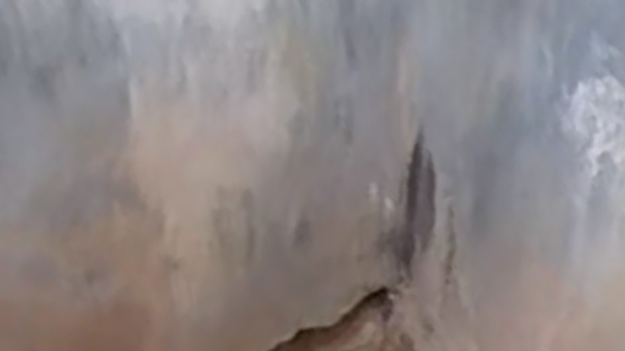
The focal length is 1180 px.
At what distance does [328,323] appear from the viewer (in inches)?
70.08

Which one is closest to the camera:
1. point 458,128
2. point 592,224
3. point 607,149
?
point 607,149

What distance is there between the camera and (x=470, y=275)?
5.489 ft

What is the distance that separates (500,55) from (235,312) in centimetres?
54.6

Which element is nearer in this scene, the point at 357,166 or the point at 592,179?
the point at 592,179

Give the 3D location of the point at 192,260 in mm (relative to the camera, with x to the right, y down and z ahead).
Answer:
(-175, 125, 1721)

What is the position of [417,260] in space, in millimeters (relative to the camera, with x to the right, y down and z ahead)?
(156, 127, 1756)

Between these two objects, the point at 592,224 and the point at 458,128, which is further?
the point at 458,128

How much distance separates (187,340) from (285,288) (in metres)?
0.164

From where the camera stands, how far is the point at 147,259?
169.6cm

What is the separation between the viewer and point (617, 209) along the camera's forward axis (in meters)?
1.329

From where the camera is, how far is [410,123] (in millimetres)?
1711

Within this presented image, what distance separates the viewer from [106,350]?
65.88 inches

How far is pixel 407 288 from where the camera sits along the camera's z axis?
1.769m

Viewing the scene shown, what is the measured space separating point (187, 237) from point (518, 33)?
0.561m

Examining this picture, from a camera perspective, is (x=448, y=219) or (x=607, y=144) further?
(x=448, y=219)

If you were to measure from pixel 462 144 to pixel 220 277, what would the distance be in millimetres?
402

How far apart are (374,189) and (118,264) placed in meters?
0.393

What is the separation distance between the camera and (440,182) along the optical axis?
170.3 cm

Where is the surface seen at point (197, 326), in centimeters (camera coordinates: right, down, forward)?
(-16.9, 22.2, 172.5)

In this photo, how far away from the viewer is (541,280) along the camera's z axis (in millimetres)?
1581

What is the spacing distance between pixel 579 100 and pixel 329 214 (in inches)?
20.54

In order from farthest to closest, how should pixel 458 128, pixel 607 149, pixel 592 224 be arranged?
1. pixel 458 128
2. pixel 592 224
3. pixel 607 149
